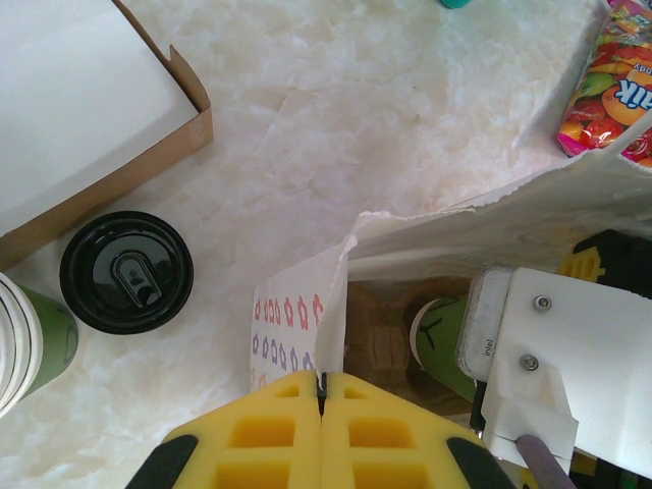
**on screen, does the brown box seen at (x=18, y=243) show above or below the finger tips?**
above

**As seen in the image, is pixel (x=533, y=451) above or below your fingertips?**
below

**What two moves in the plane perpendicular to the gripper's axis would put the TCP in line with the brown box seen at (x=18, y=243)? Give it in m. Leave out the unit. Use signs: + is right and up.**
(-0.212, -0.047)

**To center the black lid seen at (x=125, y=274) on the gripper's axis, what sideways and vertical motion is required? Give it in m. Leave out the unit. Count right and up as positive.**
(-0.150, -0.080)

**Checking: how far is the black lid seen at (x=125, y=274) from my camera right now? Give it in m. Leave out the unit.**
0.304

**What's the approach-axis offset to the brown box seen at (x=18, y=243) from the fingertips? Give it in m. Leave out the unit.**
0.178

